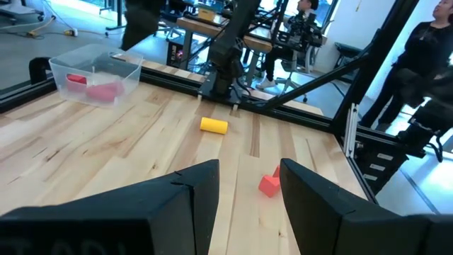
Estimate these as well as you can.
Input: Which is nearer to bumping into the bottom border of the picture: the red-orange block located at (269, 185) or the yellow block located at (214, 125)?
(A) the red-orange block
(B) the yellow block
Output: (A)
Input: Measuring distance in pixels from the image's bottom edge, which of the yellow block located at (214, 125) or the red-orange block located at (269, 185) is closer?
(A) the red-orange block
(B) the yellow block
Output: (A)
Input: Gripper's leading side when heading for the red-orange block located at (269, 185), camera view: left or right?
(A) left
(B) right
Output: (B)
